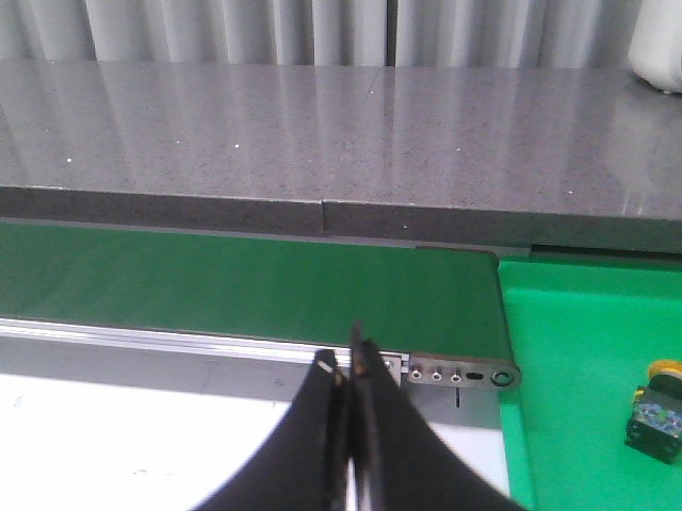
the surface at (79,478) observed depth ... 39.4 cm
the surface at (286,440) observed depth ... 7.8 cm
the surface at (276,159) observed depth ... 67.7 cm
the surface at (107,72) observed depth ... 109.7 cm
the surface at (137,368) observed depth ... 49.0 cm
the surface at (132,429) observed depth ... 43.2 cm
